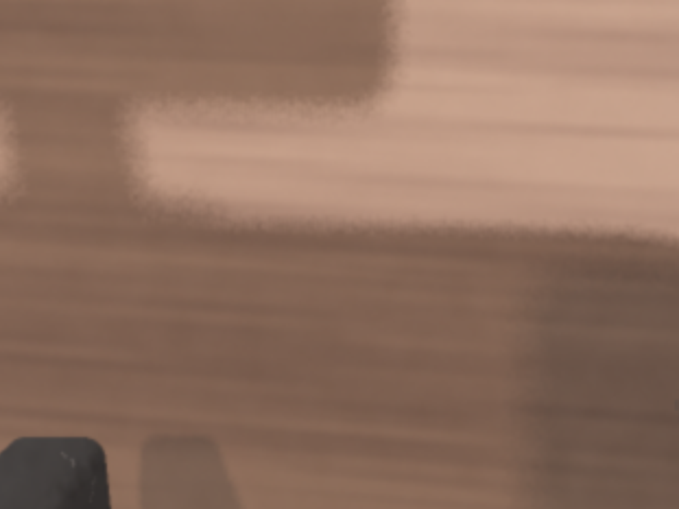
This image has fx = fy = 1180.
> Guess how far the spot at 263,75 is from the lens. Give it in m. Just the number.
0.140
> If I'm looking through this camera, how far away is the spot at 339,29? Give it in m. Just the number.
0.137
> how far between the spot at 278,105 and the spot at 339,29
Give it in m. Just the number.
0.011
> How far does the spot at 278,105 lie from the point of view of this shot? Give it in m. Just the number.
0.140
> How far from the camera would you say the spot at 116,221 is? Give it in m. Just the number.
0.146
